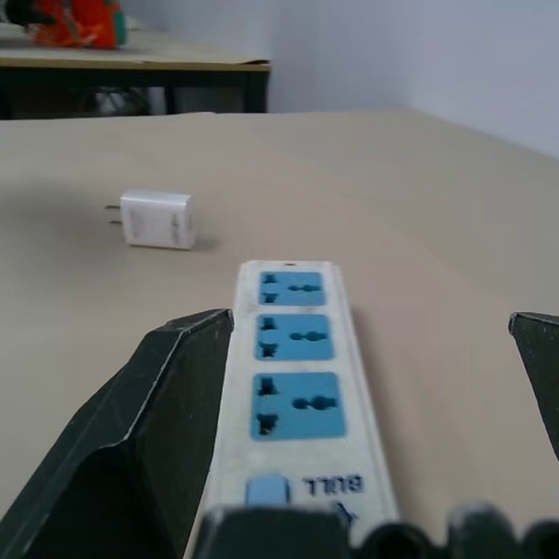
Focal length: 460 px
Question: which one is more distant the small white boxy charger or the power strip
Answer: small white boxy charger

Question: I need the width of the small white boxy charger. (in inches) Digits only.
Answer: 2.0

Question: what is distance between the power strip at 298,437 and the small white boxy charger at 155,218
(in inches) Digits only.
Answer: 8.7

